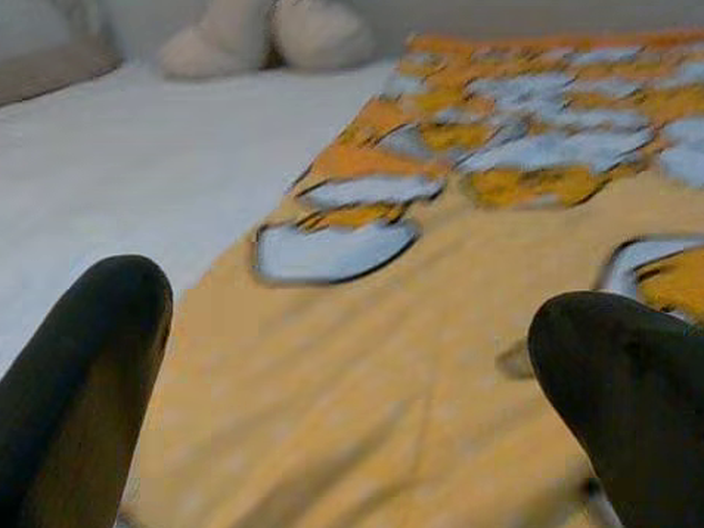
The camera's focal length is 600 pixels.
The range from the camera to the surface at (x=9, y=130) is 94.7 centimetres.
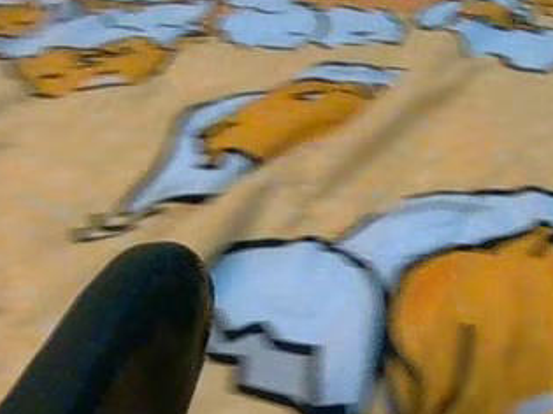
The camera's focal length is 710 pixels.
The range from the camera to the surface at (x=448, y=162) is 43.3 centimetres.
